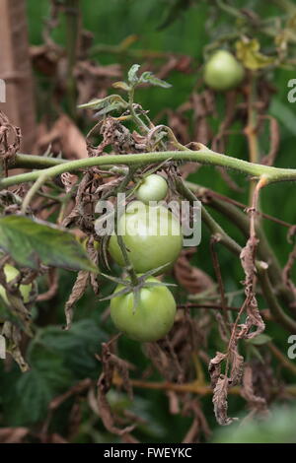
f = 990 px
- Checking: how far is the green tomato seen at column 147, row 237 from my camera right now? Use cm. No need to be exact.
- about 68 cm
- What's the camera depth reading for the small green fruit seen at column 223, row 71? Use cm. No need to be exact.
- about 111 cm
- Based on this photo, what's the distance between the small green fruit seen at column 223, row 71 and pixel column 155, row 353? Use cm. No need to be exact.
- about 42 cm
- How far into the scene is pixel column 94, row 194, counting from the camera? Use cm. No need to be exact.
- about 66 cm
